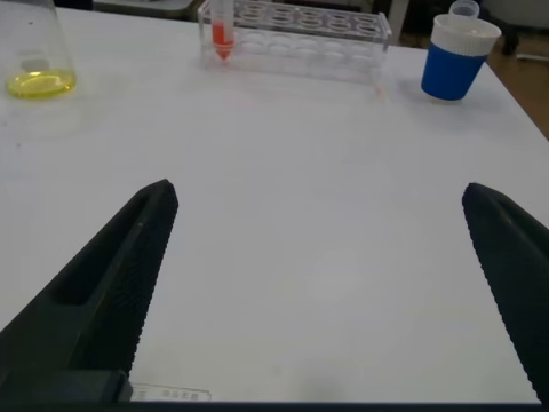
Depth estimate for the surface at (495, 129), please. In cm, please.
roughly 44.1cm
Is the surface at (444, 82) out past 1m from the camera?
no
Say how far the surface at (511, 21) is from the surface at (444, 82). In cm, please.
roughly 353.1cm
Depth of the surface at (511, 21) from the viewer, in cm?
roughly 310.4cm
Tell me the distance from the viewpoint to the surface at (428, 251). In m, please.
roughly 0.295m
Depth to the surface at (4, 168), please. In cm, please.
roughly 34.0cm
